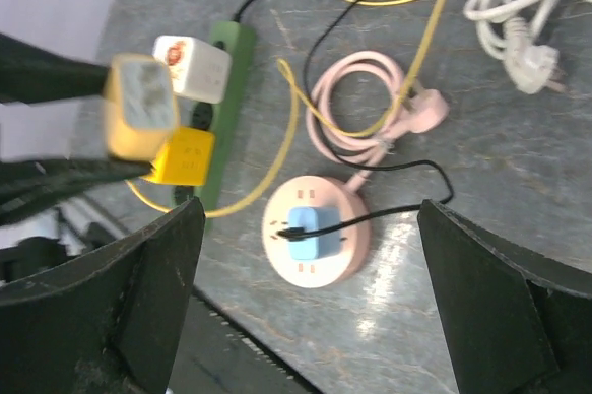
<question>If this photo were printed on clear film and viewed from the back, would the yellow cube adapter at (141, 111) be on the right or left of the blue plug at (304, 217)?</question>
<answer>Right.</answer>
<question>Starting a slow downward pan at the top of the picture, which would a viewer see before the other: the blue plug at (304, 217) or the green power strip at (239, 38)?</question>
<answer>The green power strip.</answer>
<question>If the camera may only move in a straight line, which of the yellow cube adapter at (141, 111) or the blue plug at (304, 217) is the longer trip to bump?</question>
<answer>The blue plug.</answer>
<question>Rotate this image 180 degrees: would the blue plug at (304, 217) then appear higher than the yellow cube adapter at (141, 111)?</question>
<answer>Yes.</answer>
<question>Which side of the yellow cube adapter at (141, 111), left or right in the camera view, faces away from the blue plug at (304, 217)?</question>
<answer>Left.</answer>
<question>To reach the white adapter at (200, 66) from the image centre, should the gripper move away from or towards the image's right edge?</question>
<answer>Away from.</answer>
